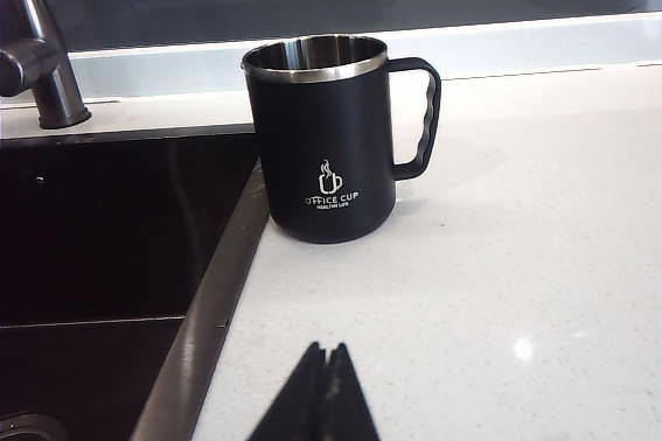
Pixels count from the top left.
Operator: Any idea how wide the mug is? A rough figure will do. Reply in plain English.
Robot: The span of the mug from edge to edge is 114 millimeters.
Operator: The mug — depth? A rough figure will do. Reply in plain English.
Robot: The z-distance from the camera to the mug is 290 millimeters.
